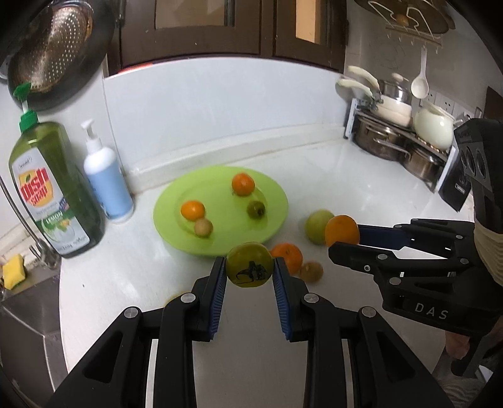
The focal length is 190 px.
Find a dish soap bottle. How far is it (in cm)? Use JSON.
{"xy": [102, 169], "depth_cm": 22.0}
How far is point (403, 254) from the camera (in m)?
0.247
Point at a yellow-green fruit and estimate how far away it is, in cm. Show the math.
Location: (315, 225)
Opposite edges: (312, 242), (323, 209)
Apparent size = sqrt((323 - 312)^2 + (242 - 209)^2) = 35 px
Physical size ≈ 4.9 cm
Depth = focal length * physical size / apparent size = 190 * 4.9 / 35 = 26.6 cm
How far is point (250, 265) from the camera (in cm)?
10.7
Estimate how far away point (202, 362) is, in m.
0.150
